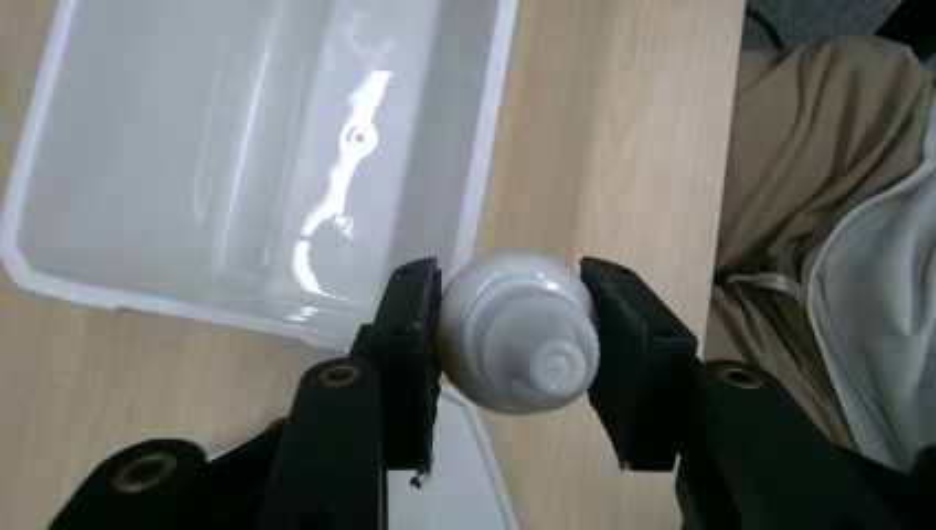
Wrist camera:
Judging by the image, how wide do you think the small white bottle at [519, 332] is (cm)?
Somewhere near 2.9 centimetres.
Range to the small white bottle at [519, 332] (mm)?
80 millimetres.
